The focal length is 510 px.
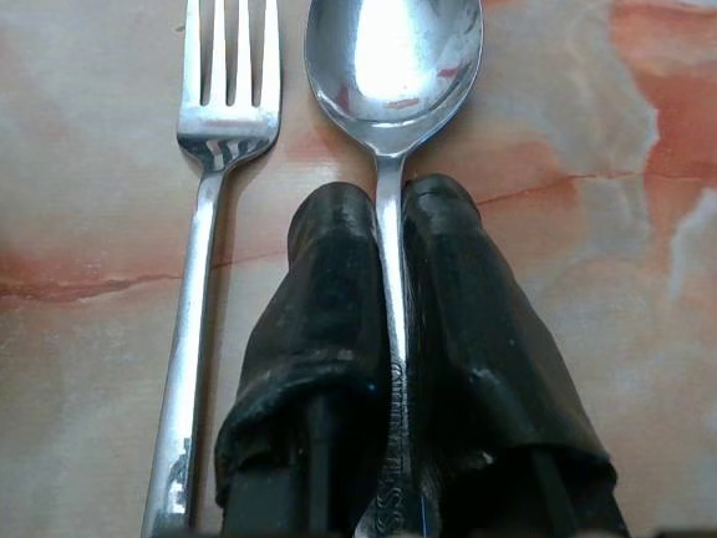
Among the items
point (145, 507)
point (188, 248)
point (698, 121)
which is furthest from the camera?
point (698, 121)

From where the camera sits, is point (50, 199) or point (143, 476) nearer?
point (143, 476)

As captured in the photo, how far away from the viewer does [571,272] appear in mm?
102

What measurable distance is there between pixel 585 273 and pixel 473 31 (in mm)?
59

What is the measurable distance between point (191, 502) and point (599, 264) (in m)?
0.09

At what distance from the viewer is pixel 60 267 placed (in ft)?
0.33

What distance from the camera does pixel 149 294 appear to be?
10.1 cm

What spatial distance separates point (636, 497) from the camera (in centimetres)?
8.5

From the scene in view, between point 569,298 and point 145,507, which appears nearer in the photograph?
point 145,507

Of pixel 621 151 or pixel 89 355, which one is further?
pixel 621 151

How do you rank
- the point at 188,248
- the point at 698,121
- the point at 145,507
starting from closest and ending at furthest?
the point at 145,507
the point at 188,248
the point at 698,121

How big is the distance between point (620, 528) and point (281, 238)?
0.07 meters

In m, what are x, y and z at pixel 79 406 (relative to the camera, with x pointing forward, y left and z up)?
(0.089, 0.050, -0.024)

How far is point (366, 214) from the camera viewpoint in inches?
3.36

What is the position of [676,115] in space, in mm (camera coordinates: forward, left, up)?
(124, -80, 39)

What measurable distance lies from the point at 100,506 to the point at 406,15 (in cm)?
11.1

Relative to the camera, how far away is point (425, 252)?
0.235 ft

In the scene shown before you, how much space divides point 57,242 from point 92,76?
45 millimetres

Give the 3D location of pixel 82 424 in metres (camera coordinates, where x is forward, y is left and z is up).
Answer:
(0.088, 0.048, -0.027)

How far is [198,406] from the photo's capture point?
8.0 centimetres

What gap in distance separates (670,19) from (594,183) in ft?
0.19

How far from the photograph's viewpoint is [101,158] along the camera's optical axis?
11.1 cm

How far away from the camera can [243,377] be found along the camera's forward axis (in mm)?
62
